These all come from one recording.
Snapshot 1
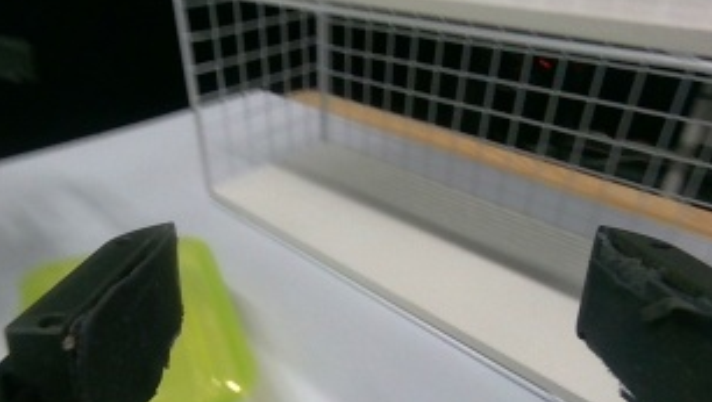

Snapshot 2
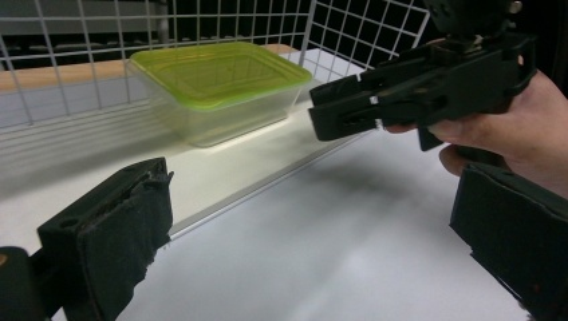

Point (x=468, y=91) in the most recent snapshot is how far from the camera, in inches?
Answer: The z-distance from the camera to point (x=468, y=91) in the most recent snapshot is 6 in.
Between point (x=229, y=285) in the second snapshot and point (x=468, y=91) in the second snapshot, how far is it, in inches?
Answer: Straight-line distance, point (x=468, y=91) in the second snapshot to point (x=229, y=285) in the second snapshot: 7 in.
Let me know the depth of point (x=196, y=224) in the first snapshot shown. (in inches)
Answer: From the lens, point (x=196, y=224) in the first snapshot shown is about 17 in away.
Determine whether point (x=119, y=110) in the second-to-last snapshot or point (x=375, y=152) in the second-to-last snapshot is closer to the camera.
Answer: In the depth comparison of point (x=119, y=110) in the second-to-last snapshot and point (x=375, y=152) in the second-to-last snapshot, the closer one is point (x=375, y=152) in the second-to-last snapshot.
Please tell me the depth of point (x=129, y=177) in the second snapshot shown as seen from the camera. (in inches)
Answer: The estimated depth of point (x=129, y=177) in the second snapshot shown from the camera is 3 in.
